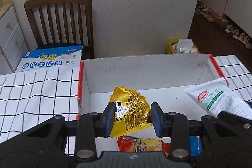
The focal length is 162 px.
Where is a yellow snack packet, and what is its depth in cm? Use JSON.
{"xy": [131, 114], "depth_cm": 13.3}
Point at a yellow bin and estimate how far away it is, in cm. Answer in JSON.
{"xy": [182, 46], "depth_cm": 120.9}
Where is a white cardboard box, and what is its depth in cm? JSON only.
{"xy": [145, 70], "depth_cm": 33.4}
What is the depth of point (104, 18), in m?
1.019
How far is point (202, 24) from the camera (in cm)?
217.1
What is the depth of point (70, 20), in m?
0.916
